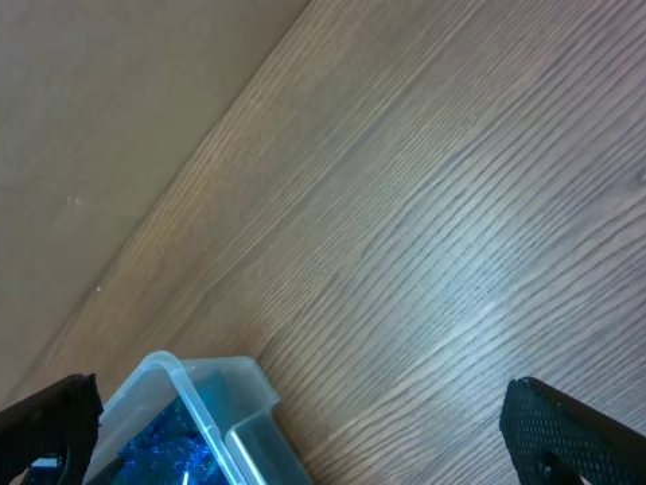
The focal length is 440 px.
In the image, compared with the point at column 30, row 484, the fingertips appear higher.
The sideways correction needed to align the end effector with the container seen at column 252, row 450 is 4.5 centimeters to the left.
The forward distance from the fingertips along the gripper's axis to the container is 20.8 centimeters.
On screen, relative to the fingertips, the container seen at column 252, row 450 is lower.
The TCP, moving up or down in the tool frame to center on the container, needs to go 26.5 centimeters down.
